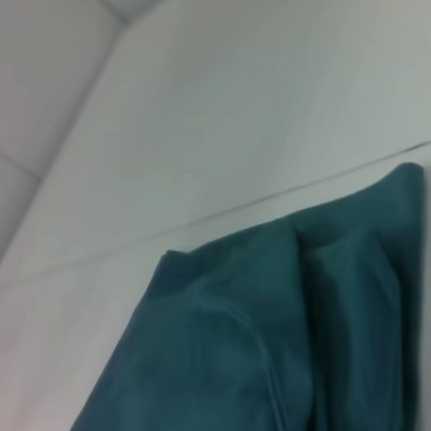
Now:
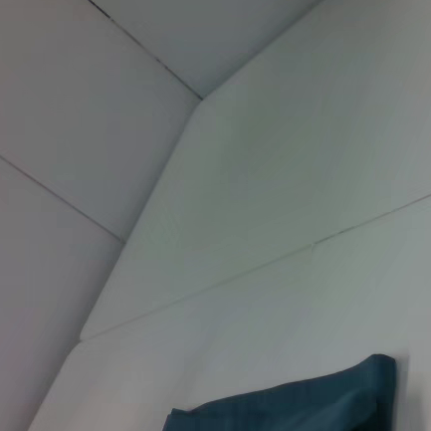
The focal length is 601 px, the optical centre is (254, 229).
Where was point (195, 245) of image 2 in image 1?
[122, 190]
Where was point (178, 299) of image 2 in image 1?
[103, 251]
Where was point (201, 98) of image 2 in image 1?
[128, 22]
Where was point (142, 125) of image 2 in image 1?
[61, 46]
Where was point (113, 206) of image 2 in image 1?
[29, 138]
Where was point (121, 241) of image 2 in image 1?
[38, 180]
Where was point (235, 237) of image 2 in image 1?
[168, 185]
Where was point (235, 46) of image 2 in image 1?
out of view
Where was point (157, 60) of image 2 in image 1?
out of view
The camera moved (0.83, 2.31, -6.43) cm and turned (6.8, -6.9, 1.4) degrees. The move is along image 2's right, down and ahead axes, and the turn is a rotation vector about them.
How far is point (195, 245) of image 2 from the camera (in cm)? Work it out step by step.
In image 1: (122, 190)
Lens distortion: small
With the camera's turn undone = (122, 190) rotated by (-6.8, 6.9, -1.4) degrees = (196, 264)
Disparity in y = 264 - 245 = 19 px
Pixels from centre = 264 - 229 = 35 px
Depth = (focal length * move down - pixels from centre * move ahead) / disparity = (601 * 2.31 - 35 * (-6.43)) / 19 = (1388.31 - (-225.05)) / 19 = 1613.36 / 19 = 84.9 cm
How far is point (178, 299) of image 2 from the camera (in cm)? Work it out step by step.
In image 1: (103, 251)
Lens distortion: small
With the camera's turn undone = (103, 251) rotated by (-6.8, 6.9, -1.4) degrees = (178, 325)
Disparity in y = 325 - 299 = 26 px
Pixels from centre = 325 - 229 = 96 px
Depth = (focal length * move down - pixels from centre * move ahead) / disparity = (601 * 2.31 - 96 * (-6.43)) / 26 = (1388.31 - (-617.28)) / 26 = 2005.59 / 26 = 77.1 cm
